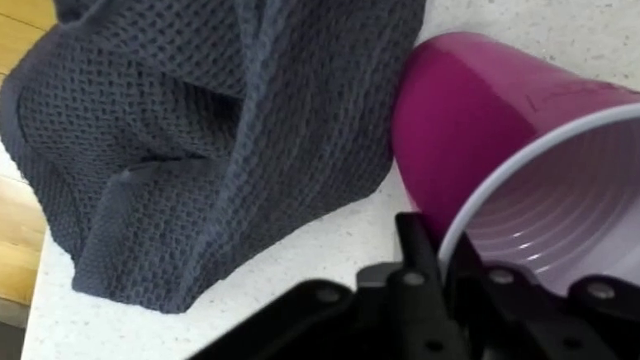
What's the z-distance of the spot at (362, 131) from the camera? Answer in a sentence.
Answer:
It's roughly 0.224 metres from the lens.
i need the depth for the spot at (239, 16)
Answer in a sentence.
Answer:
The camera is 0.187 metres from the spot at (239, 16).
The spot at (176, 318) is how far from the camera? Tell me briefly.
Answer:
Roughly 0.325 metres.
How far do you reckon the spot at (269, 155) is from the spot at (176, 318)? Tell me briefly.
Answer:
roughly 0.151 metres
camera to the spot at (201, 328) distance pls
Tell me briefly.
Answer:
Around 0.328 metres.
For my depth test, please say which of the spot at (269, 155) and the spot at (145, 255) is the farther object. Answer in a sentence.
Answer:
The spot at (145, 255) is further away.
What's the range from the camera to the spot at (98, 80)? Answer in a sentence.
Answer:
The camera is 0.215 metres from the spot at (98, 80).
